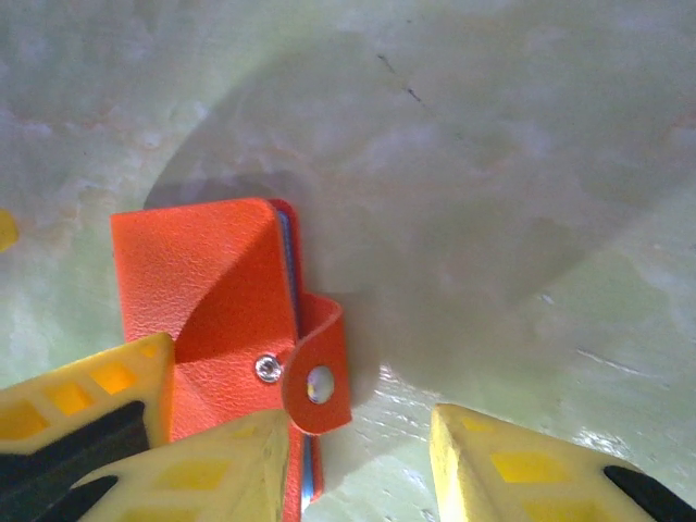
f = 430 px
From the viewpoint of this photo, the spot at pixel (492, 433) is 3 inches away.
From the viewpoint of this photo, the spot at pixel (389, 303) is 5 inches away.
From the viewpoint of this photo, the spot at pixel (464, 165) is 4 inches away.
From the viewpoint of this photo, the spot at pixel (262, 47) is 5 inches away.
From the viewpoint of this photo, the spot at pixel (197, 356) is 5 inches away.
